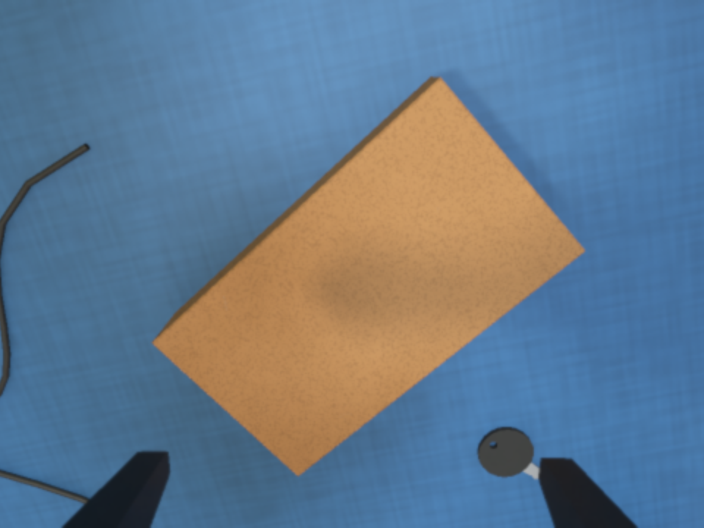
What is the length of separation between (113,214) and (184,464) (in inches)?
5.29

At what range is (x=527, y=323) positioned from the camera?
0.940 ft

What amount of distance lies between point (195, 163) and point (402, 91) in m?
0.10

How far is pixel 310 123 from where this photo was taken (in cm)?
26.0

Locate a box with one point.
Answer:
[368, 280]

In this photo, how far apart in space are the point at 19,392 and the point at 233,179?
15.7cm

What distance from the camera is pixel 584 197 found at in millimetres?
268

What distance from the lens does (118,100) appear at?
258 millimetres

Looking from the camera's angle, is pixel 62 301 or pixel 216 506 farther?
pixel 216 506

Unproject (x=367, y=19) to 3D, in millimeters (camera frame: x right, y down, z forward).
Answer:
(6, -100, 247)

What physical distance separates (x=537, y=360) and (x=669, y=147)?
112 millimetres

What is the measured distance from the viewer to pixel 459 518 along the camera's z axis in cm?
32.1

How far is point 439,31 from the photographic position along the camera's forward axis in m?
0.25

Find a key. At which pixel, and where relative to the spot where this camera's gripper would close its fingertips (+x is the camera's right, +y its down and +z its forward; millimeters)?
[508, 452], offset (78, 50, 169)

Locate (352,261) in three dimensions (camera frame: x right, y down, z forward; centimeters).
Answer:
(0.0, -0.1, 24.2)

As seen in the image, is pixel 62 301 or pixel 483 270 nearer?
pixel 483 270

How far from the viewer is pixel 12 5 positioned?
0.25 metres

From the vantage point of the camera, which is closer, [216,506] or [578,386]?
[578,386]

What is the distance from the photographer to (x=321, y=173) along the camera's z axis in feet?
0.87
